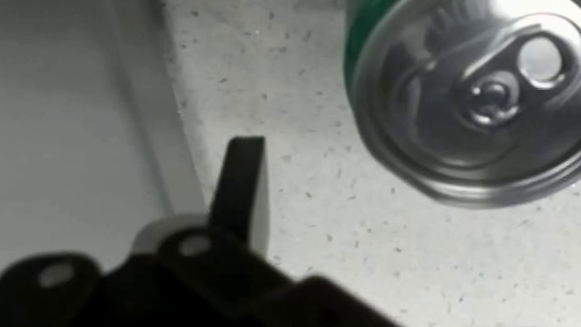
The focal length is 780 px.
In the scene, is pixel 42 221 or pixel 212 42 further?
pixel 42 221

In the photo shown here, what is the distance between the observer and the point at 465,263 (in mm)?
314

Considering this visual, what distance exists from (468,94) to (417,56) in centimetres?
1.3

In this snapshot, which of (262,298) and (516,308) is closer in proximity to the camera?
(262,298)

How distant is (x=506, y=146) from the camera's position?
0.15 metres

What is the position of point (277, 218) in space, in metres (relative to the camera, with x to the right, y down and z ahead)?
(-0.005, 0.021, 0.307)

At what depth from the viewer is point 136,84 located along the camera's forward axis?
9.97 inches

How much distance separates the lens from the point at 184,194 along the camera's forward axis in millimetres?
282

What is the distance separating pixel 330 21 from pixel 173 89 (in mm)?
62

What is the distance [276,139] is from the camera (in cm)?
28.5

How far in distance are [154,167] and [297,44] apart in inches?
2.93

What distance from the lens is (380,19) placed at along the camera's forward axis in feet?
0.46

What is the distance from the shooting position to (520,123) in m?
0.15

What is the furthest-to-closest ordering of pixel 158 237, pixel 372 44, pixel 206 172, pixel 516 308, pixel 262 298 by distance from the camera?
1. pixel 516 308
2. pixel 206 172
3. pixel 372 44
4. pixel 158 237
5. pixel 262 298

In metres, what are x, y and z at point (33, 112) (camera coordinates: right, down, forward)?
(-0.091, -0.019, 0.283)

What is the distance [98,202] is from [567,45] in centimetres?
21.1

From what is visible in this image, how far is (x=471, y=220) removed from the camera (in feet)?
0.99

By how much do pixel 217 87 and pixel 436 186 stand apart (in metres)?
0.13

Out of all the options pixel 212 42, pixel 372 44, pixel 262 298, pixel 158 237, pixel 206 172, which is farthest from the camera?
pixel 206 172

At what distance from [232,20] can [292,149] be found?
5.5cm

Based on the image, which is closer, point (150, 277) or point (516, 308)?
point (150, 277)

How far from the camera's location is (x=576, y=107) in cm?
14.6

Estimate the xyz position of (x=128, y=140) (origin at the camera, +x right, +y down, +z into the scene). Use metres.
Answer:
(-0.059, -0.009, 0.288)
